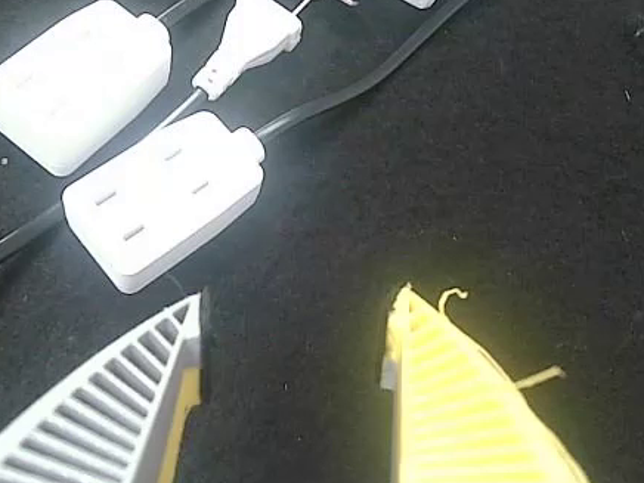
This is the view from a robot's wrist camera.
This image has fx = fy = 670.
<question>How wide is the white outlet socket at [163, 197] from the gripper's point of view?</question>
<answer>I'd put it at 1.3 in.</answer>
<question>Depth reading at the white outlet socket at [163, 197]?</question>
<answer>The camera is 6.9 in from the white outlet socket at [163, 197].</answer>
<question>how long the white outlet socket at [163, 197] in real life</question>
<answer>Around 2.2 in, longest side.</answer>
